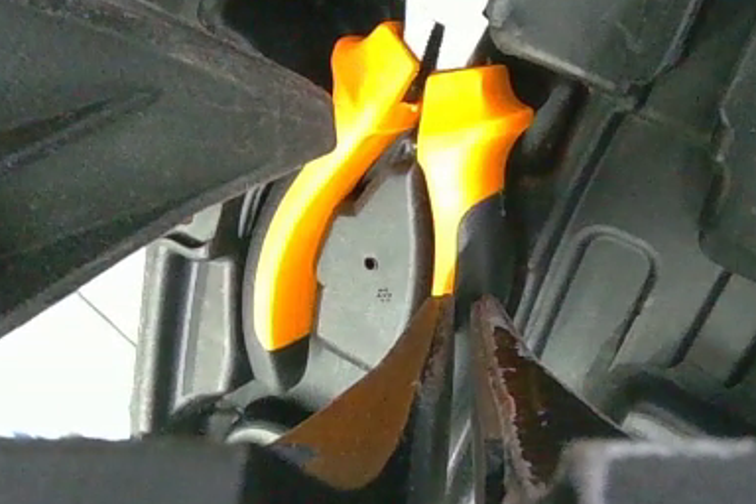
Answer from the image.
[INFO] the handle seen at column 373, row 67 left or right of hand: Left
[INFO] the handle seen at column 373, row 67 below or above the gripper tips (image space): Above
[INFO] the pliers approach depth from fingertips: 2.1 cm
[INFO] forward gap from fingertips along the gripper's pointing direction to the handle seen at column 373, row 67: 3.2 cm
